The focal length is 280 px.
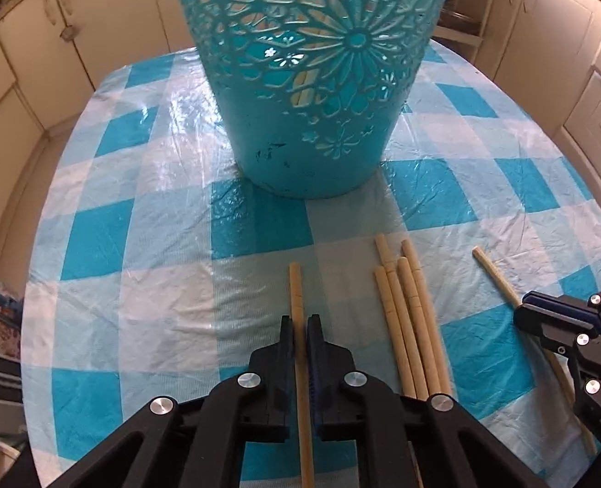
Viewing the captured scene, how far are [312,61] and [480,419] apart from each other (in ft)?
0.57

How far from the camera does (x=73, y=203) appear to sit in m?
0.16

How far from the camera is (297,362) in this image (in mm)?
119

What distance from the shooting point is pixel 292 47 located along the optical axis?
78mm

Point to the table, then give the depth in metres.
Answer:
(113,240), 0.149 metres

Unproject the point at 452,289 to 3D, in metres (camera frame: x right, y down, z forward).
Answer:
(0.083, 0.024, 0.137)

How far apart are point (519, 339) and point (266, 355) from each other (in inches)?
5.60

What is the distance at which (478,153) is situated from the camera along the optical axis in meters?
0.19

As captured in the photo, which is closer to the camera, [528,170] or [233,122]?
[233,122]

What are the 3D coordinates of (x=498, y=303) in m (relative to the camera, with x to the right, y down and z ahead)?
(0.115, 0.033, 0.131)

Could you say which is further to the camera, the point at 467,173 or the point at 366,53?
the point at 467,173

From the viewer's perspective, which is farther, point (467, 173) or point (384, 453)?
point (467, 173)

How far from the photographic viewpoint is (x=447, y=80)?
0.809 feet

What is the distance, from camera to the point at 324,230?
15.4 centimetres

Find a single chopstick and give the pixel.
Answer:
(296, 289)

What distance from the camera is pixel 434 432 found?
0.05 m

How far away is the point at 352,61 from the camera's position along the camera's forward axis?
0.276 feet

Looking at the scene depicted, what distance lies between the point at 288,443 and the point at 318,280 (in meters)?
0.08

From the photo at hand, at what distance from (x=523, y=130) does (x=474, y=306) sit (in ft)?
0.74

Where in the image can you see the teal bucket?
(310,92)
